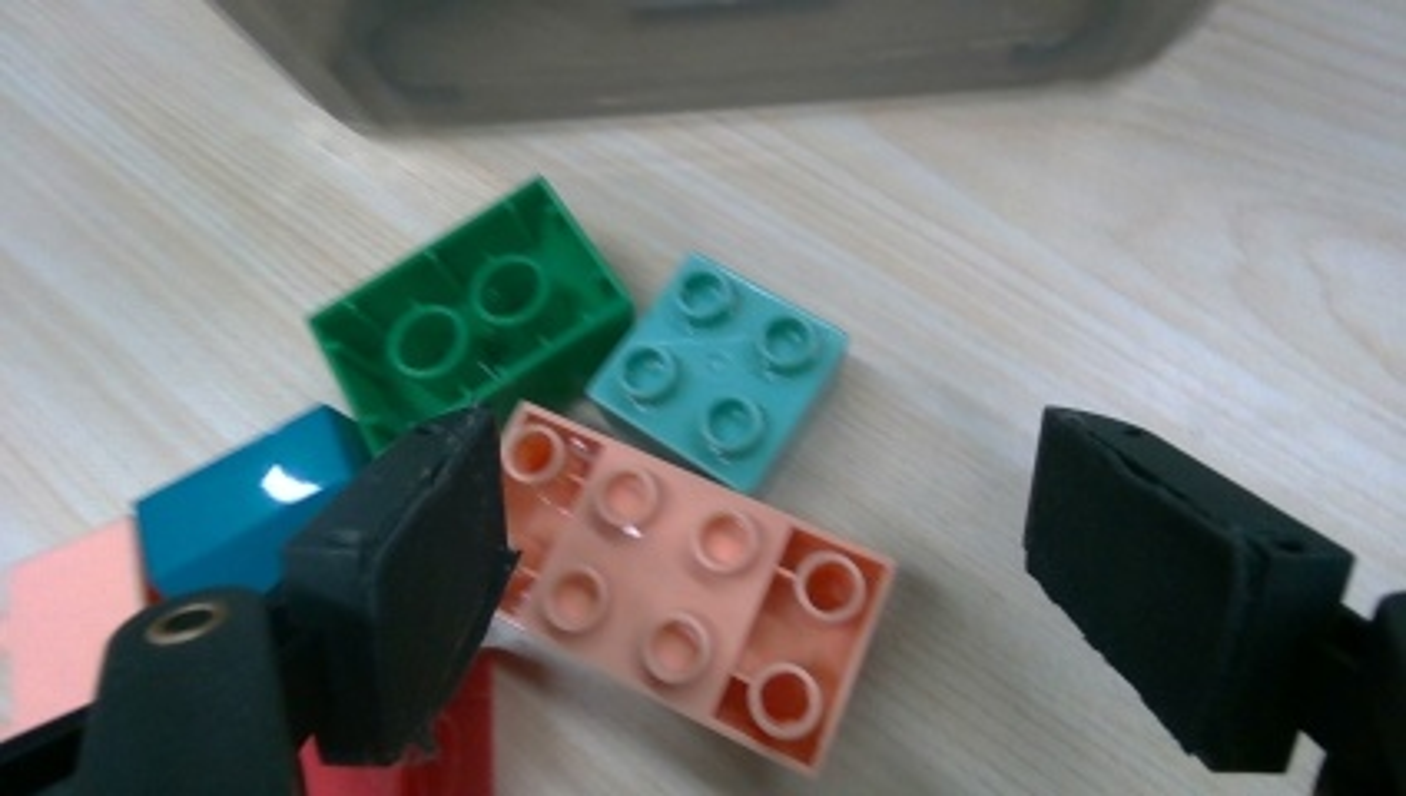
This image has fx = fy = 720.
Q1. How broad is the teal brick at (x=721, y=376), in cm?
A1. 3.1 centimetres

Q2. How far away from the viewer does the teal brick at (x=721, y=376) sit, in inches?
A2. 4.6 inches

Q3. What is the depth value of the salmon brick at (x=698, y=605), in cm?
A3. 10.4 centimetres

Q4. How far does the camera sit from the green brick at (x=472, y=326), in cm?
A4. 12.6 centimetres

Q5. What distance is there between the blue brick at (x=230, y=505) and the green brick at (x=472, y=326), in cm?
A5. 4.6 centimetres

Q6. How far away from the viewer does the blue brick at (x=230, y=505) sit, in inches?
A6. 4.1 inches

